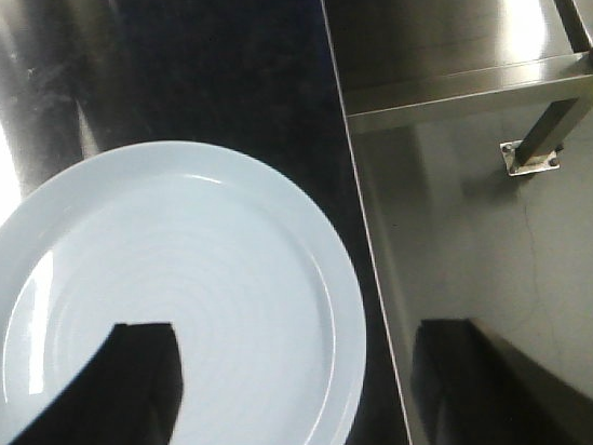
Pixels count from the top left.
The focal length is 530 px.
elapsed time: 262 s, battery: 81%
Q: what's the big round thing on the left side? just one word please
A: plate
Q: Of the spot at 223,221 and the spot at 579,404, which sits deeper in the scene?
A: spot at 223,221
Q: how far away is the spot at 536,377 from the camera in this shot
Answer in m.
A: 0.089
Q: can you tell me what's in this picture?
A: a round, pale plate sits on a dark, shiny surface next to a metal frame, with two dark gripper fingers poking in from the bottom.
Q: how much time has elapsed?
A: 262 s have elapsed.
Q: Please verify whether the lens is less than 2.1 m from the steel frame leg at pixel 547,135.
A: Yep
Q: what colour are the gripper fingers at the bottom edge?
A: the gripper fingers are black.
